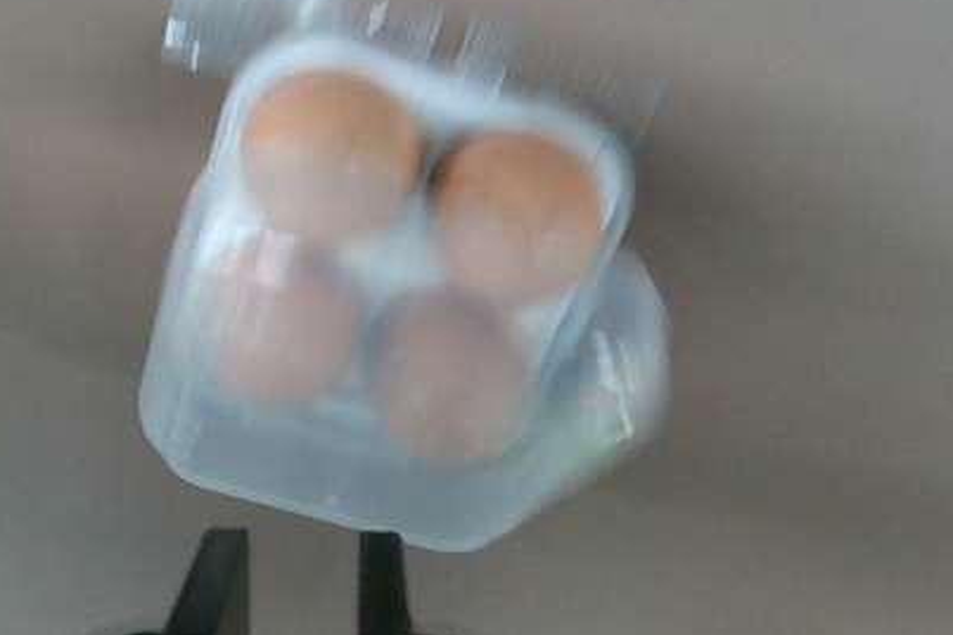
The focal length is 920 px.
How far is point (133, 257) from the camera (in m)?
0.269
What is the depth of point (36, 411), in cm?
29.2
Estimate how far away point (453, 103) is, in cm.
22.9
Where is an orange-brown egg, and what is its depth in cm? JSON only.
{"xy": [453, 370], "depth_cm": 23.4}
